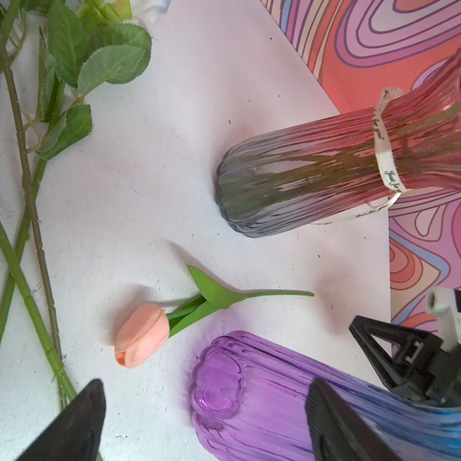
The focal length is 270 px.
Q1. Which way should the pink-grey vase be pushed to move it toward the middle of the photo, left or right?
A1. Left.

Q2. Which half of the picture would contain the pink-grey vase, right or left, after a flip that keeps the left and right edges where they are?
A2. Right.

